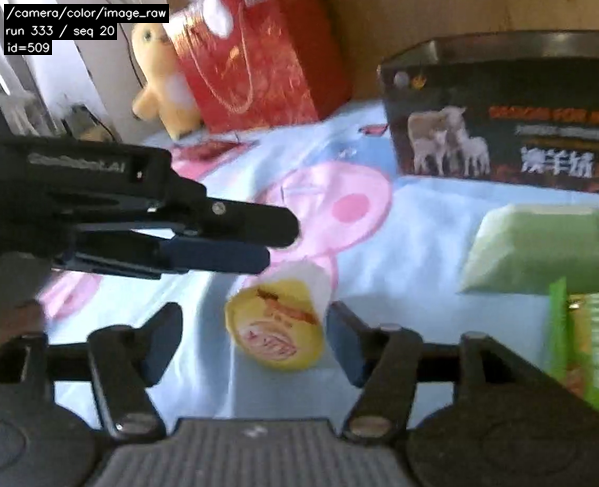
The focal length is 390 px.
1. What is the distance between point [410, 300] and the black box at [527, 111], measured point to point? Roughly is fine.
Approx. 5 in
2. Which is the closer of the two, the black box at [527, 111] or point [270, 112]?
The black box at [527, 111]
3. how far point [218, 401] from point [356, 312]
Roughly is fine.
Approx. 3 in
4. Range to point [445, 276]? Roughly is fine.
Approx. 7 in
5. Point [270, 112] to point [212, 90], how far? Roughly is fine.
Approx. 4 in
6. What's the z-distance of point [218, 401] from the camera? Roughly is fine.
Approx. 6 in
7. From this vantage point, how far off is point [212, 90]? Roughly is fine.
Approx. 19 in
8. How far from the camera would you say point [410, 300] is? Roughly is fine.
Approx. 7 in
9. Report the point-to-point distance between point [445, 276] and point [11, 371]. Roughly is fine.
Approx. 7 in
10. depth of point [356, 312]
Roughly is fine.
Approx. 7 in
